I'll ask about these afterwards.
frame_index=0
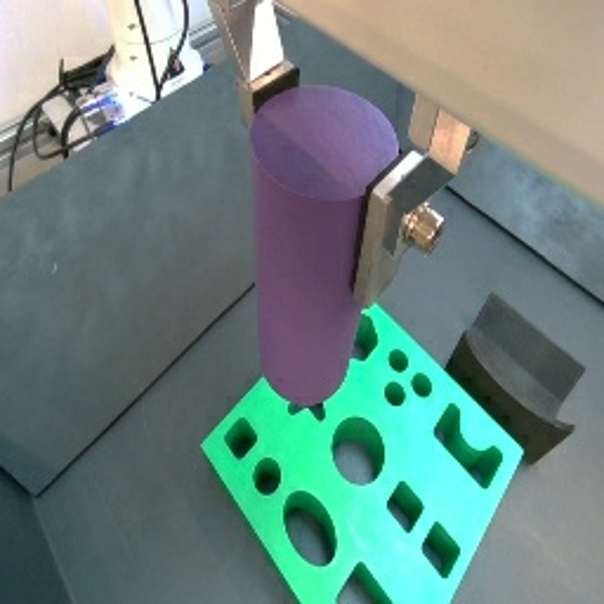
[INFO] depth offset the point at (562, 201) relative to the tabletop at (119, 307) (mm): 85
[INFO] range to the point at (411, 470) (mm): 359
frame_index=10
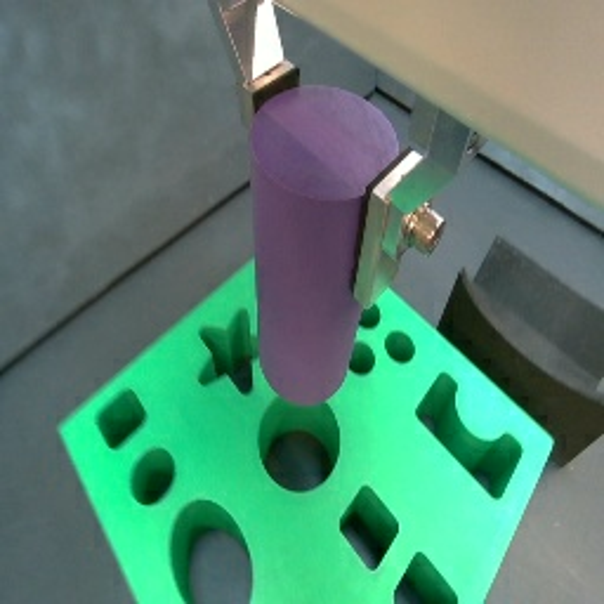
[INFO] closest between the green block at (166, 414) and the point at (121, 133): green block at (166, 414)
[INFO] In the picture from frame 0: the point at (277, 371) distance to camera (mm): 172
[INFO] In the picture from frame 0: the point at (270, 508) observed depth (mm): 341
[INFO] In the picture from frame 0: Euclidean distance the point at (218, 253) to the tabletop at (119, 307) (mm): 131
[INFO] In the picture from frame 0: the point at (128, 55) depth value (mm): 549
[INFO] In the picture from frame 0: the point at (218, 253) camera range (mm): 487
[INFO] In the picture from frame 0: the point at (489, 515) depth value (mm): 340
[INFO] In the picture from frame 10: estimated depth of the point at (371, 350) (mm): 273
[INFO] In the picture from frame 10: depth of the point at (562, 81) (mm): 51
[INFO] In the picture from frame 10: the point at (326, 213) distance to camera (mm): 111
